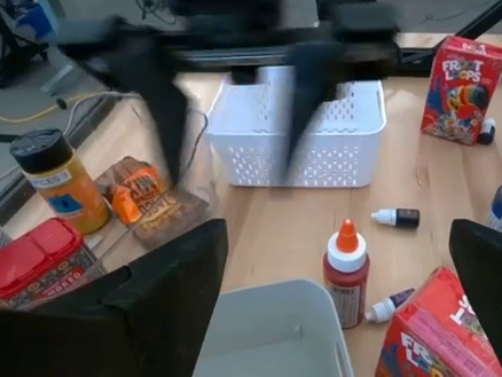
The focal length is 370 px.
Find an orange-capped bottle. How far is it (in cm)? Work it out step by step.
Pixel: (346, 261)
Edges: (324, 273), (367, 273)
Span in pixels = 367 - 324 = 43 px
Physical span ≈ 3.0 cm
Depth = focal length · physical span / span in pixels = 370 · 3.0 / 43 = 25.8 cm
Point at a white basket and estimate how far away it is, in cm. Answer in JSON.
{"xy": [339, 147], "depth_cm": 38.3}
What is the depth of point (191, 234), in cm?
9.3
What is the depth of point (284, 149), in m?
0.19
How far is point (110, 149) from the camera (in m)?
0.51
